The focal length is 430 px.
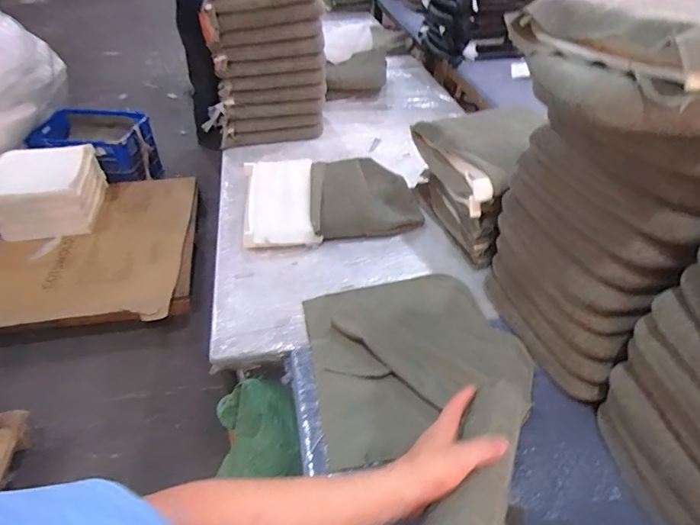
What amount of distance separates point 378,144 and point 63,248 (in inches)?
65.15

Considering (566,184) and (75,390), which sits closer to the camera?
(566,184)

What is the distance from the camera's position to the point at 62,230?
2.321m

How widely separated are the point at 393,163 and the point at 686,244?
120.2 centimetres

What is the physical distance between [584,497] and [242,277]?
99.1 cm

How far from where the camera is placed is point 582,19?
2.302ft

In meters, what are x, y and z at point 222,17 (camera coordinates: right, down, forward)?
(-0.463, -0.889, 1.570)

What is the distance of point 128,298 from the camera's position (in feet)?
6.955

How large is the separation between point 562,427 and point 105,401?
157.2 centimetres

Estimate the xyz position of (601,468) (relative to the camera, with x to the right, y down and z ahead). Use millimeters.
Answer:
(509, 418, 876)

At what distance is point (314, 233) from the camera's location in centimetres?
136.9

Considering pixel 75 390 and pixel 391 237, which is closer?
pixel 391 237

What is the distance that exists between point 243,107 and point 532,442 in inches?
64.93

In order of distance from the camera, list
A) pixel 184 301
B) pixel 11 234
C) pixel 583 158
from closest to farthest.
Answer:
pixel 583 158 → pixel 184 301 → pixel 11 234

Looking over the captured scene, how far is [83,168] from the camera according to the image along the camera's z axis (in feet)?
7.399

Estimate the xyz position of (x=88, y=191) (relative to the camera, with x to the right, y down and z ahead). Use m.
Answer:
(-1.430, -0.385, 2.363)

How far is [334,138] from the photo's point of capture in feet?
6.613

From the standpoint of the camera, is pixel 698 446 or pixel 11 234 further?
pixel 11 234

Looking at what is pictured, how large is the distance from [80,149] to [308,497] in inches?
101.67

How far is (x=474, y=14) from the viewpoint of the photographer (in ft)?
7.152

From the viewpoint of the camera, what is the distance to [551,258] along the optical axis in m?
0.946

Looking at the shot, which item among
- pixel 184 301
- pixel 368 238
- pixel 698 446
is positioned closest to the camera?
pixel 698 446

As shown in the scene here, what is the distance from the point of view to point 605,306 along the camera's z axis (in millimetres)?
835
